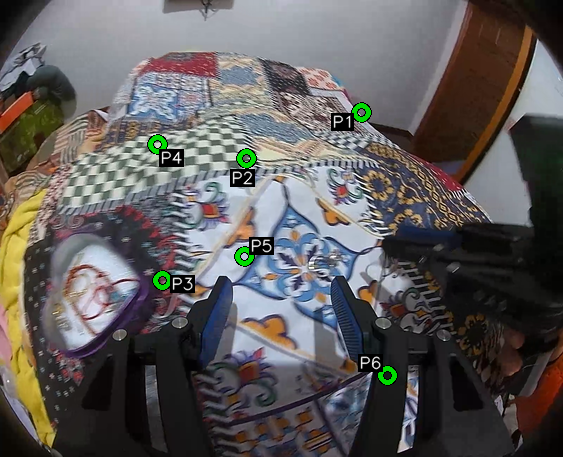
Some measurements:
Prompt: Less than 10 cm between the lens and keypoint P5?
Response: no

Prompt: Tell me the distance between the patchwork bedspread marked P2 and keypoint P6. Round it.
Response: 22 cm

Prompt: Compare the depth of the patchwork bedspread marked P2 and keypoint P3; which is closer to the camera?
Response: keypoint P3

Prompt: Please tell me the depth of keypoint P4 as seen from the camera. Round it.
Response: 22 cm

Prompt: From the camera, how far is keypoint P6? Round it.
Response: 5 cm

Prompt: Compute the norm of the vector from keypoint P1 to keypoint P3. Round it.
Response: 200 cm

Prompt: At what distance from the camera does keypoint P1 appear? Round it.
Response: 164 cm

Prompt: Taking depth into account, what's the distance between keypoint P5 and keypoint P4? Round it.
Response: 18 cm

